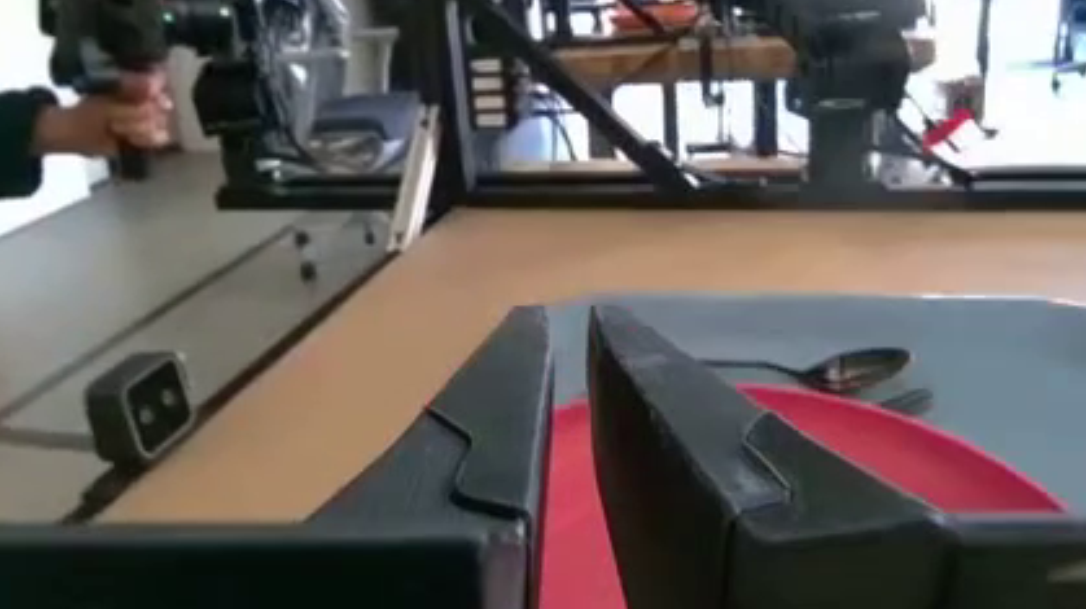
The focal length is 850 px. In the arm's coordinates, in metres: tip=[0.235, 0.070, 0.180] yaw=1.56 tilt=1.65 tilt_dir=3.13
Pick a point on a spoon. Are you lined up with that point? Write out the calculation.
Spoon: at (856, 369)
Going straight down, the gripper lands: below the image
Offset right in the image ~ 0.166 m
Offset up in the image ~ 0.321 m
Image right, in the arm's axes = (cos(yaw), sin(yaw)) = (cos(1.56), sin(1.56)) = (0.011, 1.000)
Image up, in the arm's axes = (-sin(yaw), cos(yaw)) = (-1.000, 0.011)
Move = offset right * image right + offset up * image up = 0.166 * (0.011, 1.000) + 0.321 * (-1.000, 0.011) = (-0.319, 0.170) m
New position = tip + move = (0.235, 0.070) + (-0.319, 0.170) = (-0.084, 0.240) m
Distance to move = sqrt((-0.319)**2 + 0.170**2) = 0.361 m
Lined up (within 0.02 m)? 0.361 >= 0.02, so no
